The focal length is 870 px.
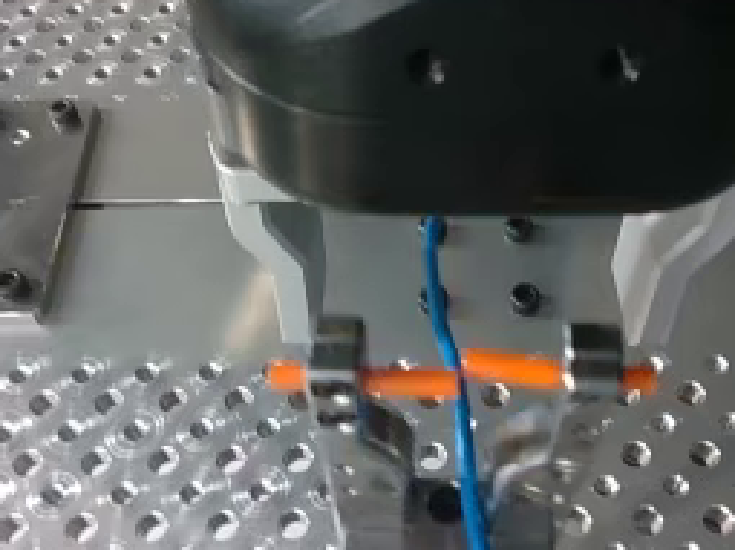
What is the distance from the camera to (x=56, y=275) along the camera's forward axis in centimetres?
30.6

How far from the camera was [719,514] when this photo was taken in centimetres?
24.4

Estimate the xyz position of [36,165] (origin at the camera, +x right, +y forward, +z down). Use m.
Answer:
(-0.122, 0.330, -0.040)

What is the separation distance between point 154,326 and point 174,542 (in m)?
0.07

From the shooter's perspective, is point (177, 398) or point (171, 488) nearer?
point (171, 488)

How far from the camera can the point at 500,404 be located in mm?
273

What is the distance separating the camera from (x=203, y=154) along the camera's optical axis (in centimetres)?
33.5

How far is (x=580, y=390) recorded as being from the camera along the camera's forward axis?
0.09m

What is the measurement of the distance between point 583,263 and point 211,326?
12.7 centimetres

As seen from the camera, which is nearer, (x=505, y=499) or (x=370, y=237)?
(x=505, y=499)

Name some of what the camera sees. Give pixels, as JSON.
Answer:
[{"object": "orange bar", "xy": [508, 367]}, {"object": "blue cable", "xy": [439, 300]}]

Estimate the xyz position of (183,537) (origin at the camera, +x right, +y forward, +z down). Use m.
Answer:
(-0.052, 0.251, 0.074)

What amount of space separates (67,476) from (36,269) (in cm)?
7.7

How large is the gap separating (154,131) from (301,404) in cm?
13.4

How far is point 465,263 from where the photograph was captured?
299 mm

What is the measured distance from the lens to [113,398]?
0.28m

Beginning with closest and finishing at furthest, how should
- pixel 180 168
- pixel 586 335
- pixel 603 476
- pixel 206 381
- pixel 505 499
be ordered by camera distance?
pixel 586 335, pixel 505 499, pixel 603 476, pixel 206 381, pixel 180 168

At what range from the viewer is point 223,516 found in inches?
10.02
